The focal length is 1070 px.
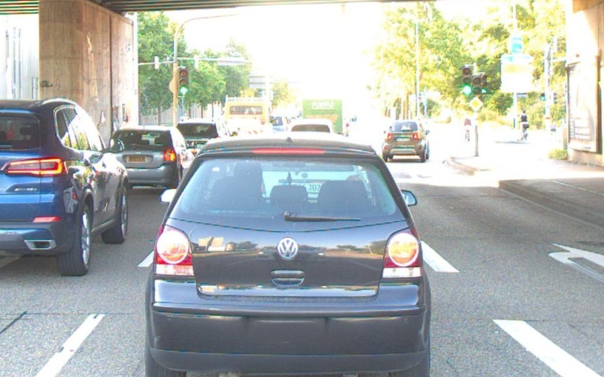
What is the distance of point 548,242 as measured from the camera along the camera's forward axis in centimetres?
1461

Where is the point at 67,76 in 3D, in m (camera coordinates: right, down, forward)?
(-6.46, -2.94, 29.24)

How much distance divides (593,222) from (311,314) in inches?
508

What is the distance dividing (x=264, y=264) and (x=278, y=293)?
174 millimetres

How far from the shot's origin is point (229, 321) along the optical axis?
547 centimetres

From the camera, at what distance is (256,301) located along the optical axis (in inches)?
218

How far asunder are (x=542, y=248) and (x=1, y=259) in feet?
22.9

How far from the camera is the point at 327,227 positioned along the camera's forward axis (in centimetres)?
553

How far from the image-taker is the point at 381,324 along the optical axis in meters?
5.49

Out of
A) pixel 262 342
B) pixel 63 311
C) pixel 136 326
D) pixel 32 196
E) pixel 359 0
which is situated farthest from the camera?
pixel 359 0

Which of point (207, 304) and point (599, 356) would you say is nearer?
point (207, 304)

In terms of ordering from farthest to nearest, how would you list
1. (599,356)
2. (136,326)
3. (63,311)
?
(63,311) → (136,326) → (599,356)

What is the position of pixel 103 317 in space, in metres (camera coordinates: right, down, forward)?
(-1.59, 0.97, 8.56)

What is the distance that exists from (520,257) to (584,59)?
2174 centimetres

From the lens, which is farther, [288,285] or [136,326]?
[136,326]

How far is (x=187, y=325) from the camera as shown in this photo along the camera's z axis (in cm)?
552

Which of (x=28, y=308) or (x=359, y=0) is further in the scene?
(x=359, y=0)

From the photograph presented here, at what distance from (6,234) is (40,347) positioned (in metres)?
2.51

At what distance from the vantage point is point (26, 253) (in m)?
9.80

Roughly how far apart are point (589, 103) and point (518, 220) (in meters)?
16.2

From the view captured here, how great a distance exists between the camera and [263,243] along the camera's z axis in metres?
5.58

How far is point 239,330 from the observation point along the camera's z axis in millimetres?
5516

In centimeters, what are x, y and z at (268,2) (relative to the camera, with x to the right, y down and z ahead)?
(-111, -581, 3490)
